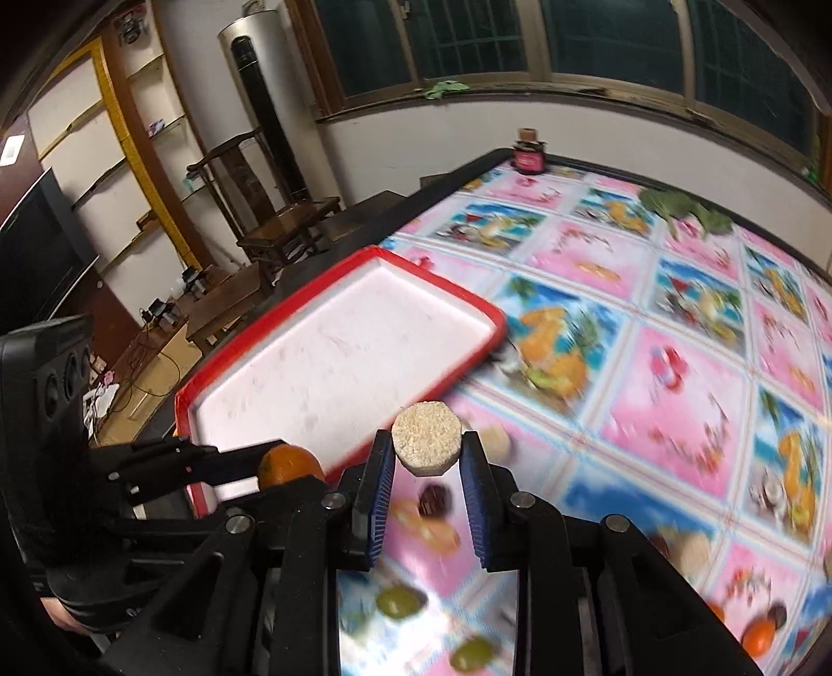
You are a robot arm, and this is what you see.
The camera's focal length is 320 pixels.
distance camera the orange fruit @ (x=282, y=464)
I'd say 141 millimetres.
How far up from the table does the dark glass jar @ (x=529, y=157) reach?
It's 80 millimetres tall.
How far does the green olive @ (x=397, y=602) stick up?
It's 19 millimetres tall.
